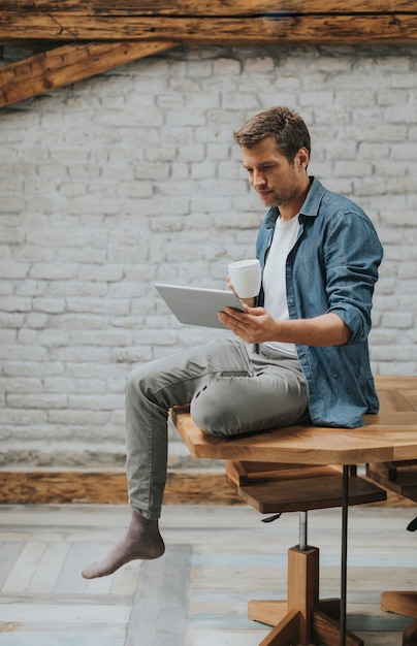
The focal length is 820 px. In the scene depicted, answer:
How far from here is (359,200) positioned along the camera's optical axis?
434 centimetres

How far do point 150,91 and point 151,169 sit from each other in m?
0.41

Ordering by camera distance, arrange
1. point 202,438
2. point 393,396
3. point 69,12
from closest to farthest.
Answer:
point 202,438, point 393,396, point 69,12

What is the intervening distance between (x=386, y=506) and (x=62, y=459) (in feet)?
5.76

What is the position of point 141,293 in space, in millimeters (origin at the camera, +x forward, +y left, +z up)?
(4410, 360, 159)

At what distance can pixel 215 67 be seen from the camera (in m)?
4.29

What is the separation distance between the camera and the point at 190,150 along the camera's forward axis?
4.34m

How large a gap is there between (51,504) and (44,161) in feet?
6.02

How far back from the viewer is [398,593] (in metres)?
3.04

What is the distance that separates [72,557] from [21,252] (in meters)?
1.67

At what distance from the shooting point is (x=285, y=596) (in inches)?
127

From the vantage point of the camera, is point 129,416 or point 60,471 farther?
point 60,471

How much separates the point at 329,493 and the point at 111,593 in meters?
1.12

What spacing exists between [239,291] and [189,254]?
82.9 inches

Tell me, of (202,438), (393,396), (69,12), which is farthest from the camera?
(69,12)

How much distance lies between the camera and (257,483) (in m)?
2.71

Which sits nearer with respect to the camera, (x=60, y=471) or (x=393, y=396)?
(x=393, y=396)

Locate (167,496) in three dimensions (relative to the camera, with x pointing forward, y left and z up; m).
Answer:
(4.35, 0.22, -0.93)

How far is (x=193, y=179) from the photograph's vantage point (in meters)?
4.36

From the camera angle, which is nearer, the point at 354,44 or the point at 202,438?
the point at 202,438

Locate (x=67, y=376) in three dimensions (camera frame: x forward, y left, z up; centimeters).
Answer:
(444, 77, -29)

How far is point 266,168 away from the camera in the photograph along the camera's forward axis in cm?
255

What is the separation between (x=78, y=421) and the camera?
14.6 ft
